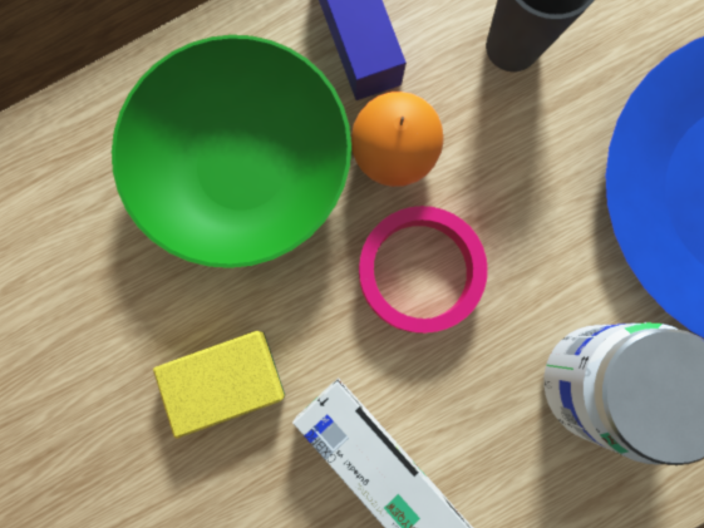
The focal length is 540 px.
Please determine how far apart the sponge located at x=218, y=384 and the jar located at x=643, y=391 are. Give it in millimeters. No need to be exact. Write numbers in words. two hundred eighty-five millimetres
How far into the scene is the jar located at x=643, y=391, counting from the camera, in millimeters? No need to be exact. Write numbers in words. three hundred thirty-one millimetres
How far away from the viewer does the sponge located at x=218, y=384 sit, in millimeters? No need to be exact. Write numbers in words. three hundred ninety-eight millimetres
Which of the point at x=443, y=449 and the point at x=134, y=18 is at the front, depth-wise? the point at x=443, y=449
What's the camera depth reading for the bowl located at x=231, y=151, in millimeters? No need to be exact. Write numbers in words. four hundred forty-five millimetres
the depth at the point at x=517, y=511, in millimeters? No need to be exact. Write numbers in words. four hundred twelve millimetres
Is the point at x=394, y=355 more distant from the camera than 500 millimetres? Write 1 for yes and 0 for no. 0
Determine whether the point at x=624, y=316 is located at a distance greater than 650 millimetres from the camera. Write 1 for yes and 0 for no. 0
